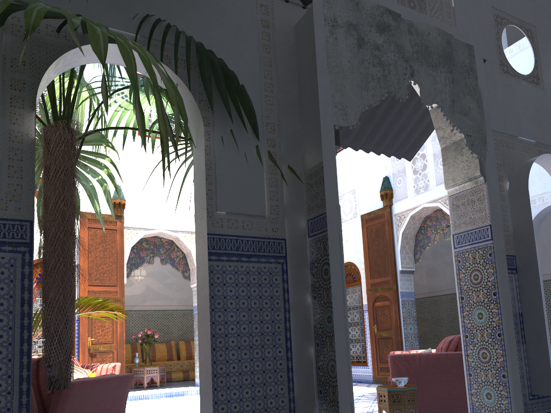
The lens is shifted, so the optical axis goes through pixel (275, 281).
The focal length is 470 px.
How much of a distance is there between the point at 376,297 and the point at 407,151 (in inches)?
128

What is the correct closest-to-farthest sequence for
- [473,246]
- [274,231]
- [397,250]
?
[274,231]
[473,246]
[397,250]

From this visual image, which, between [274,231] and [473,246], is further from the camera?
[473,246]

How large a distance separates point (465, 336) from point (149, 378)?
17.9 feet

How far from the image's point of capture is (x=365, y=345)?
7.16m

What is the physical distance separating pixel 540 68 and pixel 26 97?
371 centimetres

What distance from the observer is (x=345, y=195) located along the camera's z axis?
7.65 meters

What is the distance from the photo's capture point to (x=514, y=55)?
5103 millimetres

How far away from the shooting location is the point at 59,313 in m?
2.15

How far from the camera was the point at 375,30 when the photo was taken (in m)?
2.44

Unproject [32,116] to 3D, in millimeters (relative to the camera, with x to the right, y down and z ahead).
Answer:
(-957, -645, 1852)

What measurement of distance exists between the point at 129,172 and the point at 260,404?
5410 mm

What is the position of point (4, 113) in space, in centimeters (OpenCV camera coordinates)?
(-104, -64, 181)

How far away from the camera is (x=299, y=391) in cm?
228

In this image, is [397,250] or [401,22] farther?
[397,250]

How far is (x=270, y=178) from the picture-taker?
2351 millimetres

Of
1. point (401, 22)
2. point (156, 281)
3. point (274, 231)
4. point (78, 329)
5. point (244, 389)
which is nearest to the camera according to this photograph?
point (244, 389)

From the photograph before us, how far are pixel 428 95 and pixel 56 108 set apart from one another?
6.28 ft

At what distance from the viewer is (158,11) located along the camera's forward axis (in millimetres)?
2172

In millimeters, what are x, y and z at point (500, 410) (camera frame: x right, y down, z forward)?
(1256, 725, 2635)

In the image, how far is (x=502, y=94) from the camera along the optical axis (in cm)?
341

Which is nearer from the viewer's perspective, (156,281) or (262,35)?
(262,35)

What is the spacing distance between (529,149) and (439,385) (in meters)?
1.91
